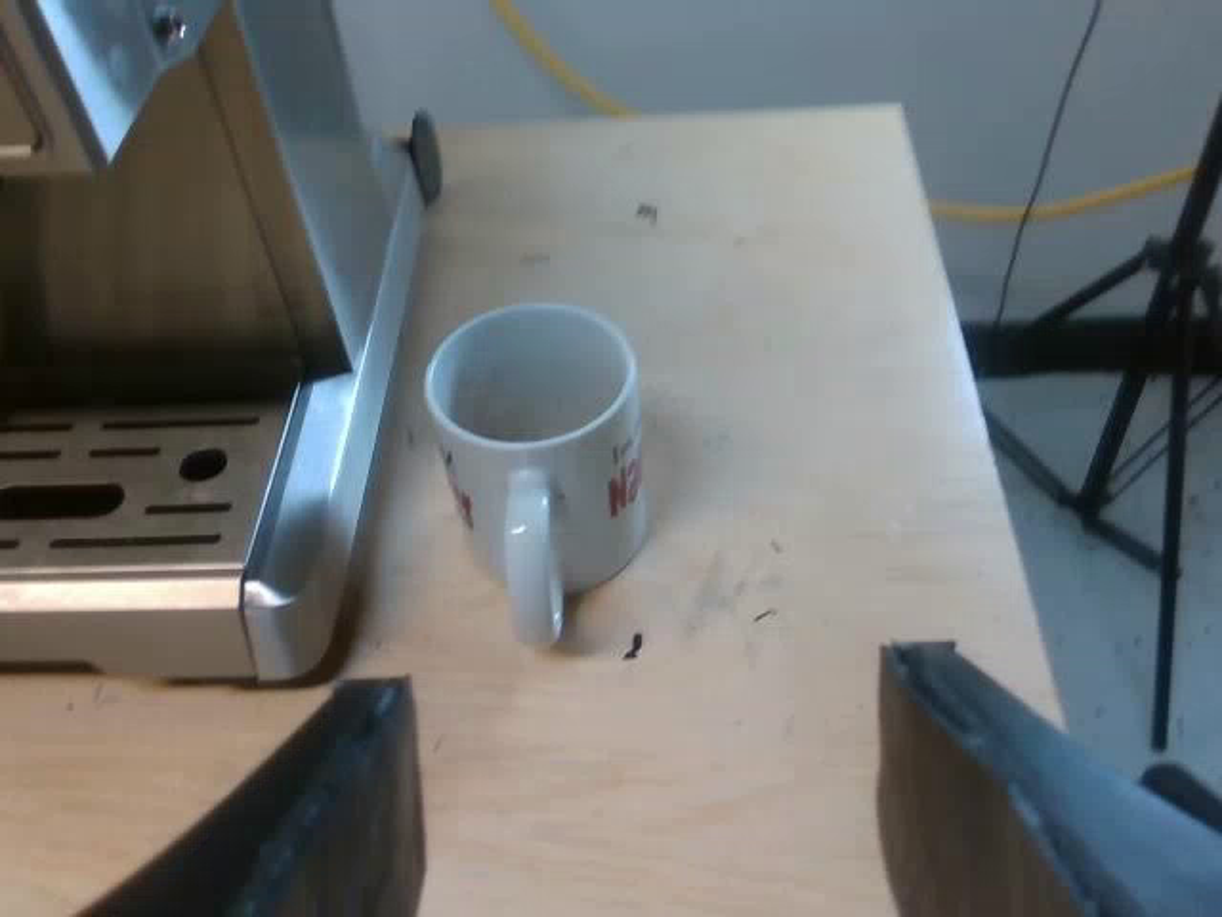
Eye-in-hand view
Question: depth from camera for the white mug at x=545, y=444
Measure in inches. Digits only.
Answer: 16.7

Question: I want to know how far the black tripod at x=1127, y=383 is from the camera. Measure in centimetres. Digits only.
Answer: 127.0

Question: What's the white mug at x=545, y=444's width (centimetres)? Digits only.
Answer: 7.6

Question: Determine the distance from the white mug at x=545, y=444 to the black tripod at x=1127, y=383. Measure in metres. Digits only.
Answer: 1.023

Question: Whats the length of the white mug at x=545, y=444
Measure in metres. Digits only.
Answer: 0.121

